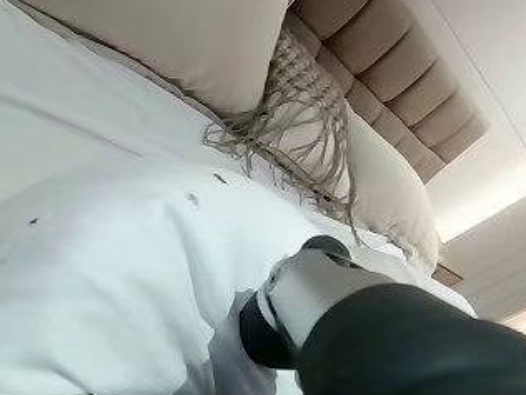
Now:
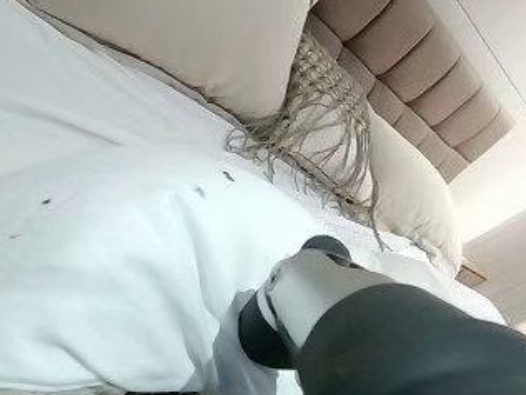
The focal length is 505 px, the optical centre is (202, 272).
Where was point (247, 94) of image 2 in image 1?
[225, 88]
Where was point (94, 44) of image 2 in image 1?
[68, 32]
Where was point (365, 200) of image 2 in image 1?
[342, 197]
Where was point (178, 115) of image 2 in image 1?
[155, 108]
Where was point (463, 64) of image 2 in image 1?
[439, 66]
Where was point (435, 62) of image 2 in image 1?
[412, 63]
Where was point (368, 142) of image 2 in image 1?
[346, 140]
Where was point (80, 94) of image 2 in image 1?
[54, 83]
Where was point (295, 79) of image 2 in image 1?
[273, 75]
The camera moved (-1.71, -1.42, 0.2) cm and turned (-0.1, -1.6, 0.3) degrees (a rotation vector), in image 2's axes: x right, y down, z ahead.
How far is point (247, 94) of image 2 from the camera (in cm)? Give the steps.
Match in image 1: (225, 88)
Lens distortion: small
Corrected for the turn = (225, 88) rotated by (0.1, 1.6, -0.3) degrees = (238, 87)
Parallax in x = 238 - 247 = -9 px, too small to triangulate
Depth by eye ≈ 103.6 cm
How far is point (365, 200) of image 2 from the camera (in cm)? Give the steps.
Match in image 1: (342, 197)
Lens distortion: small
Corrected for the turn = (342, 197) rotated by (0.1, 1.6, -0.3) degrees = (357, 195)
Parallax in x = 357 - 365 = -8 px, too small to triangulate
Depth by eye ≈ 129.1 cm
